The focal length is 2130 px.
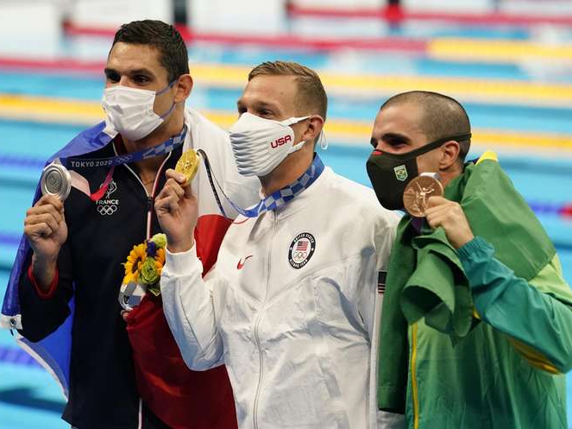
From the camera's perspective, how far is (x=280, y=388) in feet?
15.9

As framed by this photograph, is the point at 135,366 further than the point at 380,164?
Yes

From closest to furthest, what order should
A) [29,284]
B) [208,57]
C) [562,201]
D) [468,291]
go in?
[468,291]
[29,284]
[562,201]
[208,57]

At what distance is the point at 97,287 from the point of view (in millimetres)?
5557

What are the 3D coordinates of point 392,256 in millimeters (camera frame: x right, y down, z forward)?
(229, 91, 4585)

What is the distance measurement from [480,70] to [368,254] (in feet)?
77.3

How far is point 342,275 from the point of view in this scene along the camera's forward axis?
15.8 ft

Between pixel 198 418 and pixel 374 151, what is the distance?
41.3 inches

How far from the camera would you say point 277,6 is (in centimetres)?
3803

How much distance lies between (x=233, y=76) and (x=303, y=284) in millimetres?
20234

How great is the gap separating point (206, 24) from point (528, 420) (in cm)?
2929

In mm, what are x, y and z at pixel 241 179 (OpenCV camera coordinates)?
(-123, -97, 5821)

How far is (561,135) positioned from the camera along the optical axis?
20019 mm

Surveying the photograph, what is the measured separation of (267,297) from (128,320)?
1.48ft

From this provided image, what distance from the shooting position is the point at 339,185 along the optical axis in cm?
513

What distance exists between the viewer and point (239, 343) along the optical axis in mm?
5004

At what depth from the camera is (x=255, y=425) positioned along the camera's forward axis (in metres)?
4.89

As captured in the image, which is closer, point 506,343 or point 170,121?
point 506,343

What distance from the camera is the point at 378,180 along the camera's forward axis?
467 cm

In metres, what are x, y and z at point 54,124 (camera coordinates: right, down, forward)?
(-2.53, -0.98, 23.29)

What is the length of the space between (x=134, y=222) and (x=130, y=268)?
28cm

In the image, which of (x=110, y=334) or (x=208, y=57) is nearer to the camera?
(x=110, y=334)

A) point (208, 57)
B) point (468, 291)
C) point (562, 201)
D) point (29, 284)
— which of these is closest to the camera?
point (468, 291)
